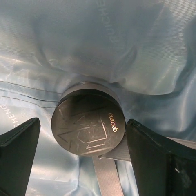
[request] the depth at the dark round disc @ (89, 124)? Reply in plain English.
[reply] Its depth is about 14.4 cm.
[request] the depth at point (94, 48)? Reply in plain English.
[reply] Its depth is about 12.4 cm.
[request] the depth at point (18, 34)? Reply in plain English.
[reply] Its depth is about 11.4 cm.
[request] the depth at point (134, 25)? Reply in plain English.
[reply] Its depth is about 12.3 cm.
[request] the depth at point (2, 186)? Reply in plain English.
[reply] Its depth is about 8.0 cm.
